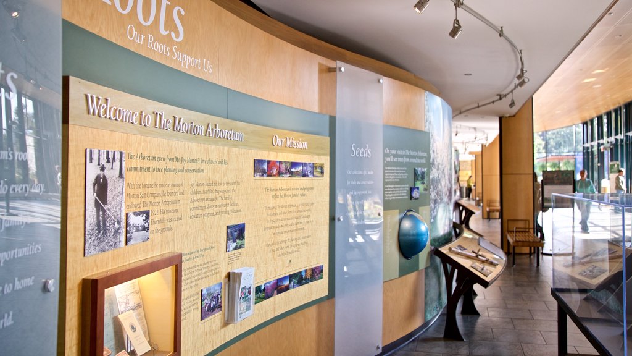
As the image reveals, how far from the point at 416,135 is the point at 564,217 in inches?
78.1

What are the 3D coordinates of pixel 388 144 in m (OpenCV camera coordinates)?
(0.78, -0.36, 4.57)

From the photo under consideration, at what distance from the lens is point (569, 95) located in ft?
37.2

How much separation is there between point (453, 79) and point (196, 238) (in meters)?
5.40

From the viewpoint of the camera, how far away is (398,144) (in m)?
4.74

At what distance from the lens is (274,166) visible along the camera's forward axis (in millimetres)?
3062

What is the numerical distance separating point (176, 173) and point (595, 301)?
2648mm

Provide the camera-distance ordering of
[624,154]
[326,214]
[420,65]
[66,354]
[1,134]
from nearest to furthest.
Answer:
[1,134] → [66,354] → [326,214] → [420,65] → [624,154]

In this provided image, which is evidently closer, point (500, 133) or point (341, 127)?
point (341, 127)

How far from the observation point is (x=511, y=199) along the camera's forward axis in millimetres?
10844

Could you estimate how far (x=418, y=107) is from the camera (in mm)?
5184

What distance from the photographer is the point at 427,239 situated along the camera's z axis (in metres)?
5.00

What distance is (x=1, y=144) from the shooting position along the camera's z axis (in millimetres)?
1158

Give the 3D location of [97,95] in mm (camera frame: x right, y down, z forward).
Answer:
(-887, -334, 1715)

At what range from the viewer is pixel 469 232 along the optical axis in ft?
21.4

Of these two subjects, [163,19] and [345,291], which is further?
[345,291]

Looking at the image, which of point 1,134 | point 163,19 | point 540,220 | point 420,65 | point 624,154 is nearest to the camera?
point 1,134

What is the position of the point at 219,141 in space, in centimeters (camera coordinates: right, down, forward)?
(-57, -21, 251)

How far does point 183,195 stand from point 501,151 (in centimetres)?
1051

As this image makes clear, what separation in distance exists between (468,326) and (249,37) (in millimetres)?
4781

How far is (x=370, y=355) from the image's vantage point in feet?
14.0

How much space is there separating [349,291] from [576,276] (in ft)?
6.08

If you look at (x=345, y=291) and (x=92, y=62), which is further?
(x=345, y=291)
